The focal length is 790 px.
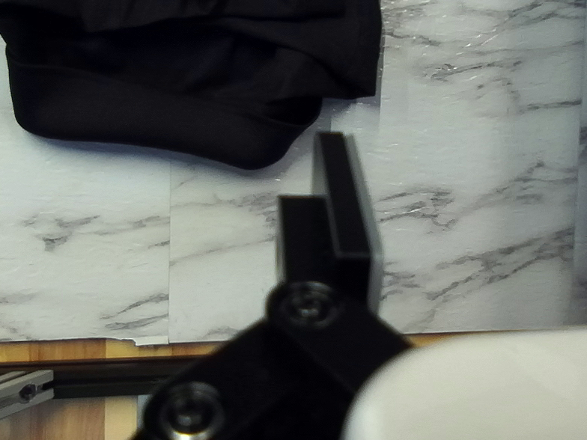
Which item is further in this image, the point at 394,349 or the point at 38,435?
the point at 38,435

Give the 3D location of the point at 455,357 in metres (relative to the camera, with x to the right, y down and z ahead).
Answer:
(0.015, 0.013, 0.078)

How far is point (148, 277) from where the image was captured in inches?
21.16

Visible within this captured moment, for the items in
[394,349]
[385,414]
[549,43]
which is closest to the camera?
[385,414]

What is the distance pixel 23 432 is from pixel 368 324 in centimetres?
49.5

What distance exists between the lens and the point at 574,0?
0.59 meters

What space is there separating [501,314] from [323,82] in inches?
9.07

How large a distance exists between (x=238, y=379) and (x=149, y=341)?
458 mm

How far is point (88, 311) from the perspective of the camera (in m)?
0.53

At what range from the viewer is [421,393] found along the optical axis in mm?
75

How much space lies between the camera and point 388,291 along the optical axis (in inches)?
23.08

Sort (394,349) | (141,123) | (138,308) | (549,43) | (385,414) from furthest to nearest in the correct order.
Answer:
(549,43), (138,308), (141,123), (394,349), (385,414)

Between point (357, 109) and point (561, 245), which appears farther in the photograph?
point (561, 245)

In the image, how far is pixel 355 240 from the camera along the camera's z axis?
0.367ft

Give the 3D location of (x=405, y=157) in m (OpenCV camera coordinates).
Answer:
(0.080, -0.046, 0.573)

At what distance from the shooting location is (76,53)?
19.08 inches

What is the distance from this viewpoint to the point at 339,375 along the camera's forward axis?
0.308 ft

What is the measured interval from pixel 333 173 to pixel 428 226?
469 mm

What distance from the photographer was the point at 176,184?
0.53 metres

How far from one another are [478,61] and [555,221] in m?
0.14

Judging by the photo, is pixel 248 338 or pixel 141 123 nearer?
pixel 248 338

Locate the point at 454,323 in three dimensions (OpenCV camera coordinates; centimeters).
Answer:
(11.9, 7.6, 60.4)

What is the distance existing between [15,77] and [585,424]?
0.45 meters
